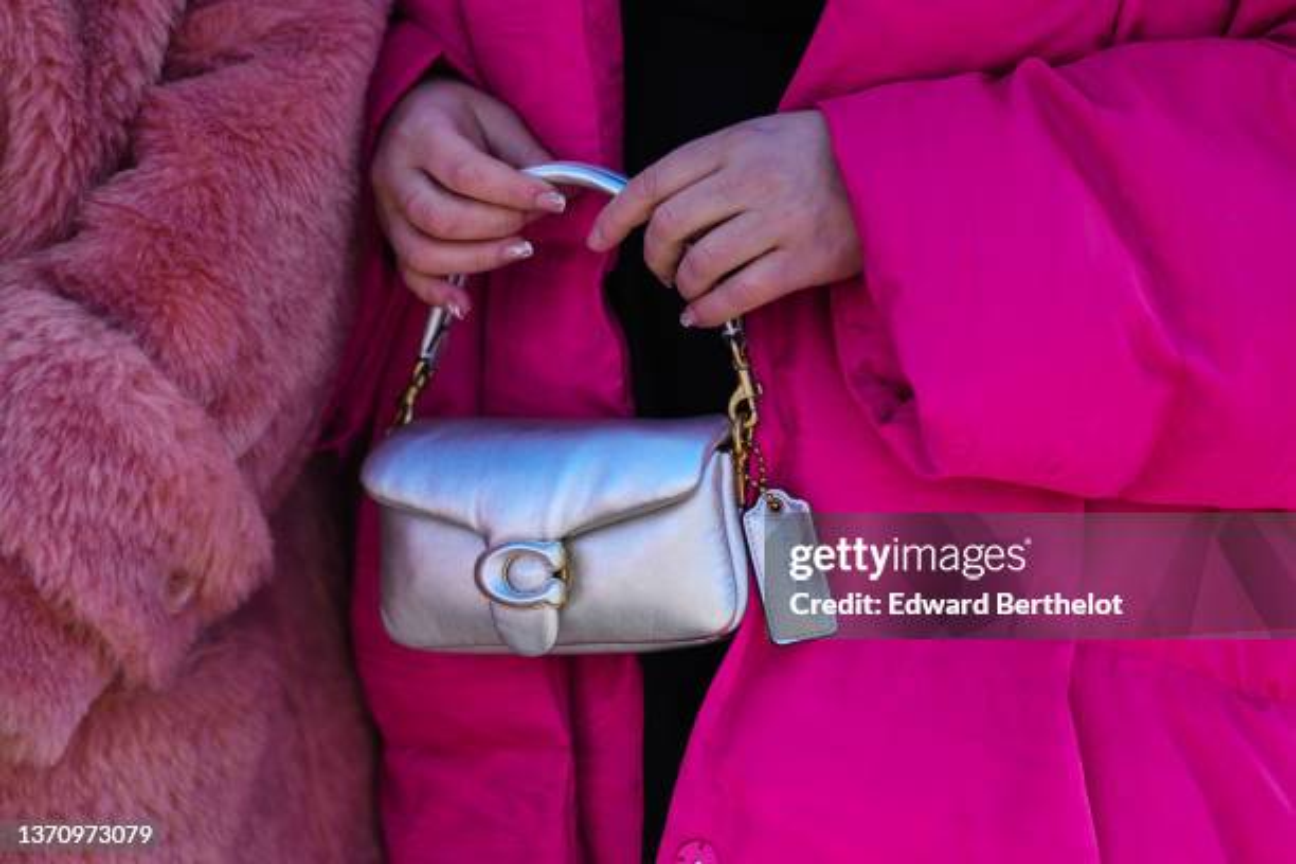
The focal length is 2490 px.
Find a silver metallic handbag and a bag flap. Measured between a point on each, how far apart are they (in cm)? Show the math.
Silver metallic handbag: at (562, 519), depth ~ 126.0 cm
Bag flap: at (541, 471), depth ~ 127.4 cm
Gap in the image plane ~ 2.7 cm
Depth gap = 127.4 - 126.0 = 1.4 cm
Total distance = sqrt(gap in the image plane**2 + depth gap**2) = sqrt(2.7**2 + 1.4**2) = 3.0 cm
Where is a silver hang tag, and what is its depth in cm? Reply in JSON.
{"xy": [778, 574], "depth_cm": 127.5}
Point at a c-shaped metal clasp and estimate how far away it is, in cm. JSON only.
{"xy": [505, 562], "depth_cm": 126.3}
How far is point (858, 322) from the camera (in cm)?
129.1
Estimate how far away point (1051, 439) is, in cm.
122.6
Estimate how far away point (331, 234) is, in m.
1.301
